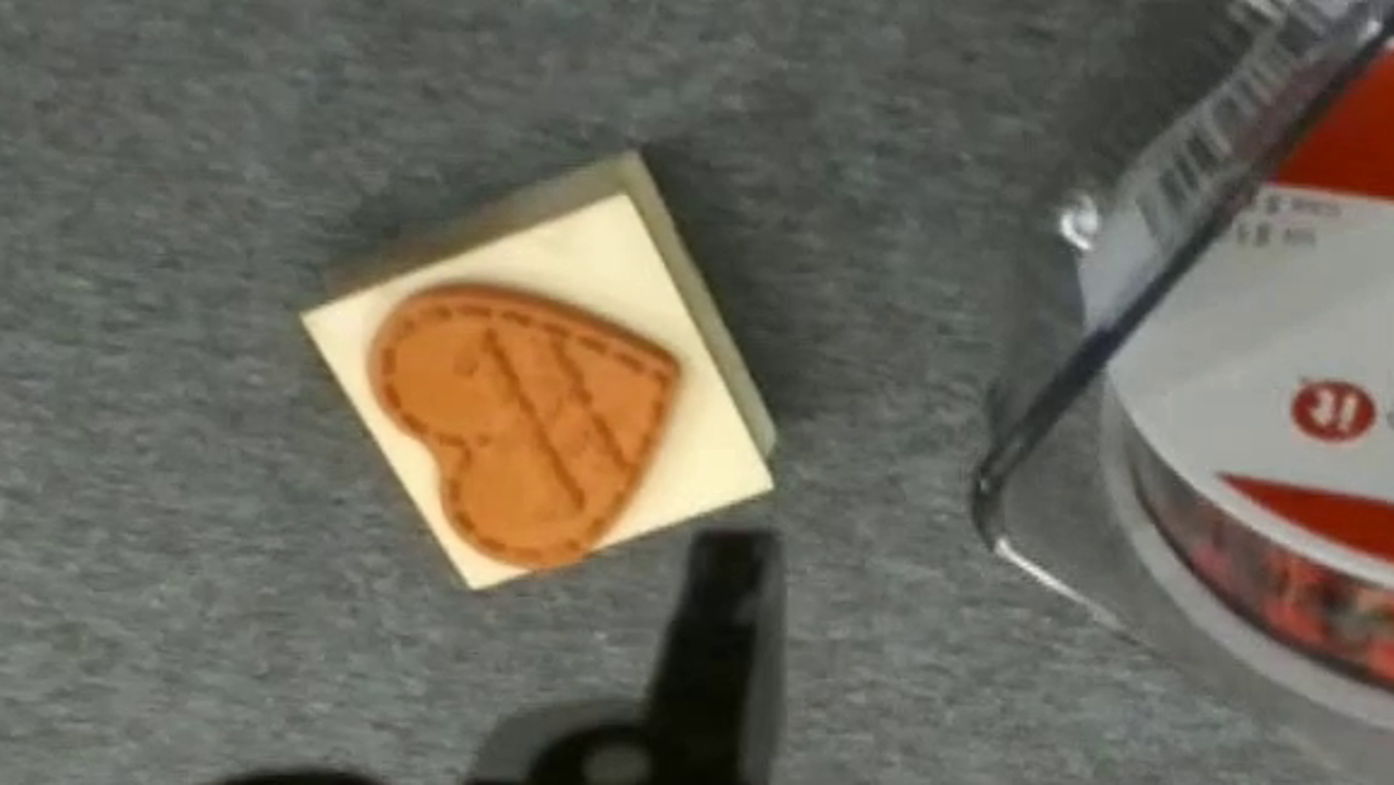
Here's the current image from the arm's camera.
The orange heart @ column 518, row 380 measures 0.041 m across.
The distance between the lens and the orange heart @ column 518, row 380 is 0.249 m.
